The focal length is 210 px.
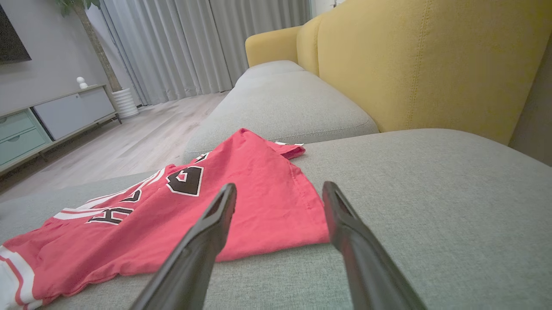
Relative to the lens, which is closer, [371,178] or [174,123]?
[371,178]

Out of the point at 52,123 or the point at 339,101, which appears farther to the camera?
the point at 52,123

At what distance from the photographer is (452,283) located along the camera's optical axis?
0.485 ft

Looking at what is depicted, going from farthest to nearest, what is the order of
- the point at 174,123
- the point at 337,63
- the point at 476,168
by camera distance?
1. the point at 174,123
2. the point at 337,63
3. the point at 476,168

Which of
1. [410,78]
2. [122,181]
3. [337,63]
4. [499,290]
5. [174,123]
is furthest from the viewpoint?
[174,123]

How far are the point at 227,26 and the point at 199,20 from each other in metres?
0.40

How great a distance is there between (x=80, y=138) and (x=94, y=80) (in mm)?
859

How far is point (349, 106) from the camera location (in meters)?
0.62

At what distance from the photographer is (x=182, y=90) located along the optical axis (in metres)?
3.45

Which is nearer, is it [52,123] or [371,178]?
[371,178]

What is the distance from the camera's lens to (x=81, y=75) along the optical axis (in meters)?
2.49

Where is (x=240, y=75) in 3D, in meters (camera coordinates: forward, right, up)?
(3.354, -0.561, 1.544)

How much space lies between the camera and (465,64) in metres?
0.41

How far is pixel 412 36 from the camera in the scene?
0.42m

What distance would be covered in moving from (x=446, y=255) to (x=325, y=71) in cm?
123.9

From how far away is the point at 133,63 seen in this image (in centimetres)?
323.2

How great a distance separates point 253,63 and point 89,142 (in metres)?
1.99

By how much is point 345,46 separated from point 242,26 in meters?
2.87

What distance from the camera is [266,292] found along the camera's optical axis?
16.2cm

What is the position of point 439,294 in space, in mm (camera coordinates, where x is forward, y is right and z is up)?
(143, 113, -85)

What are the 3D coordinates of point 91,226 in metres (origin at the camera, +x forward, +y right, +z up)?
(0.237, -0.212, -0.062)

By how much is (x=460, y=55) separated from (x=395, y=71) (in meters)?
0.12

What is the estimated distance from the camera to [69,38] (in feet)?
7.79
